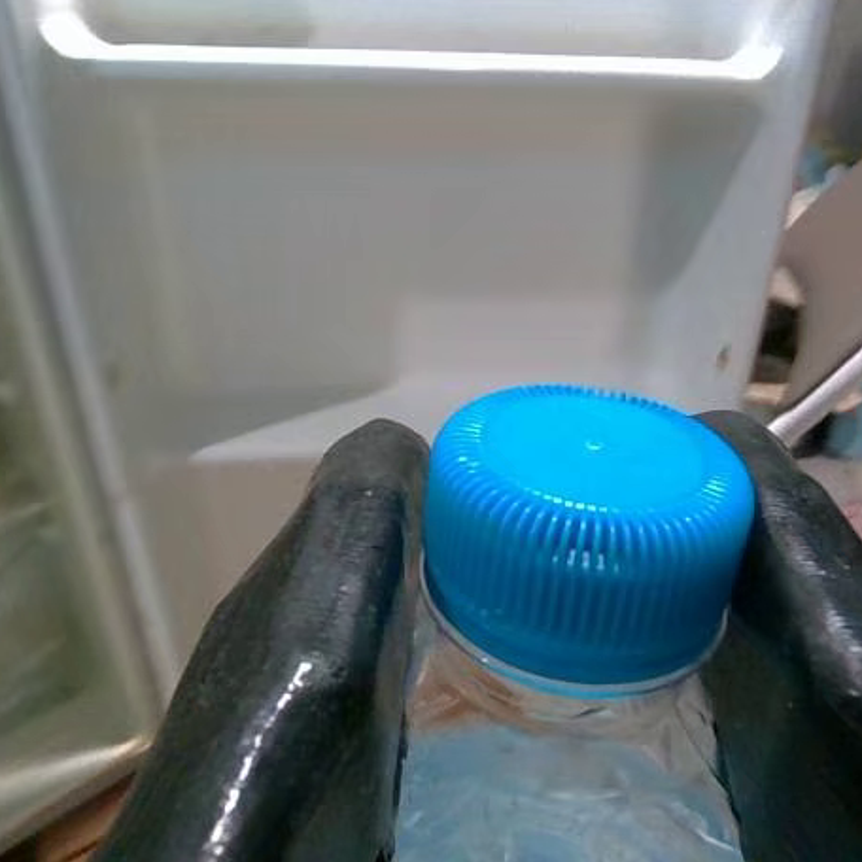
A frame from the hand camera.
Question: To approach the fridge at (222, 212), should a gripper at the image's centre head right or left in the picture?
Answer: left

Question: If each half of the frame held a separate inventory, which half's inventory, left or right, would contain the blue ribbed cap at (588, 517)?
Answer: right

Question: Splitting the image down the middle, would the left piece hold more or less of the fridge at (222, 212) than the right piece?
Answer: more

